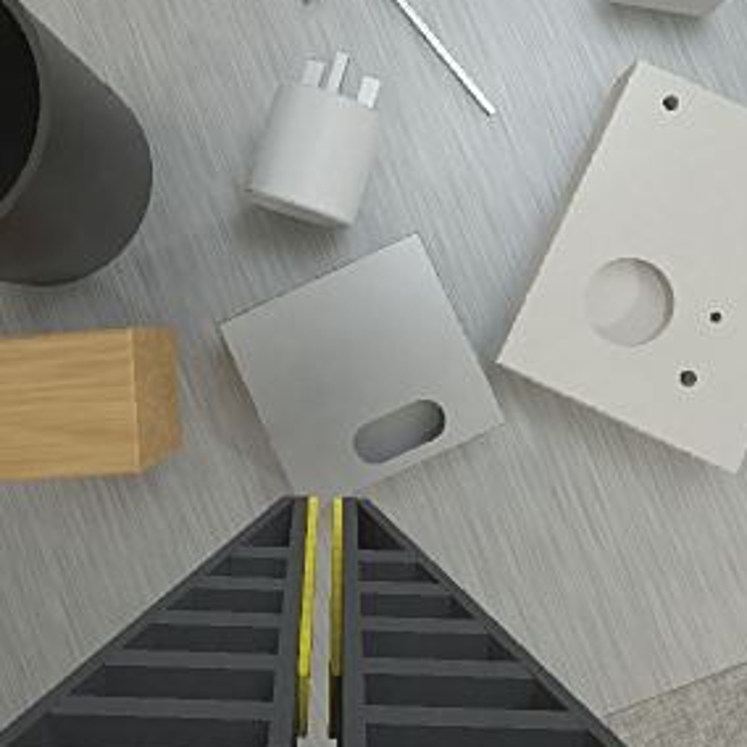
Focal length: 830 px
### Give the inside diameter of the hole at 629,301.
32 mm

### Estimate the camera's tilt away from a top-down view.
3°

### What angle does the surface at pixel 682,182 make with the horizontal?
0°

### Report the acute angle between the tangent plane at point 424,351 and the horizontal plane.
0°

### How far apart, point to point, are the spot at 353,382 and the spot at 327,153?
79 mm

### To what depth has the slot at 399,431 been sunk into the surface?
23 mm

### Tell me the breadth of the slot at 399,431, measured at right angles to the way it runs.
15 mm

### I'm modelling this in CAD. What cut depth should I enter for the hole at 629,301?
9 mm

